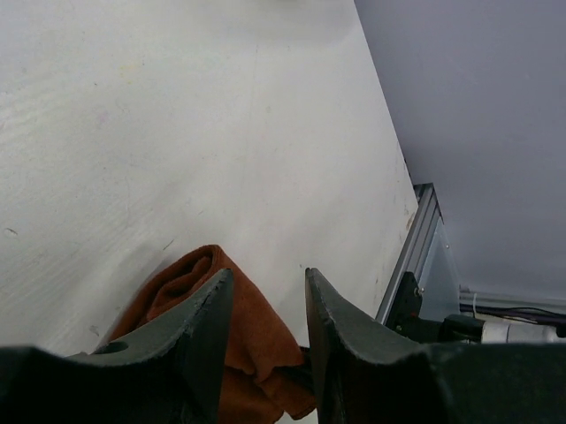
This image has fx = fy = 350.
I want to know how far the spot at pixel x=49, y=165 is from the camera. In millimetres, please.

~172mm

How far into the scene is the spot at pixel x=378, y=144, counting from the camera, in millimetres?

~481mm

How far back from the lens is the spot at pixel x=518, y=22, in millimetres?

~424mm

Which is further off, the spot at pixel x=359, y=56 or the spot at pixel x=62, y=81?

the spot at pixel x=359, y=56

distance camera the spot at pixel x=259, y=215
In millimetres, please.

~289mm

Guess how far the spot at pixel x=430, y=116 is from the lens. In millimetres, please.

~553mm

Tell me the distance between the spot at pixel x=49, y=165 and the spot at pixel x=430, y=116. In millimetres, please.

~534mm

